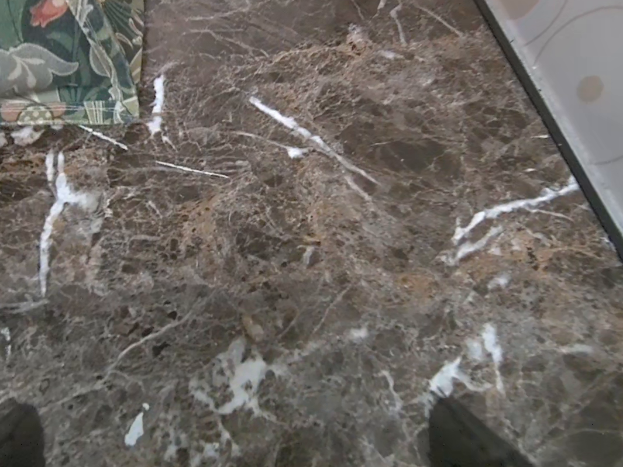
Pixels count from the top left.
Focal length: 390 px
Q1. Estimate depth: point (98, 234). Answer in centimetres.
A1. Maybe 17.2 cm.

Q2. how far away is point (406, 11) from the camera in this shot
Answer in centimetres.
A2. I'd estimate 28.1 cm.

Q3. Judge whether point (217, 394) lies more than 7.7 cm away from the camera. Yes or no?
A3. yes

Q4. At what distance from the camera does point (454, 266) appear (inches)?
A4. Close to 8.5 in.

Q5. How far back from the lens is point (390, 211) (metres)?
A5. Around 0.219 m.

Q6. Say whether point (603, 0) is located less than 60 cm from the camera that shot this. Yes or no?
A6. yes

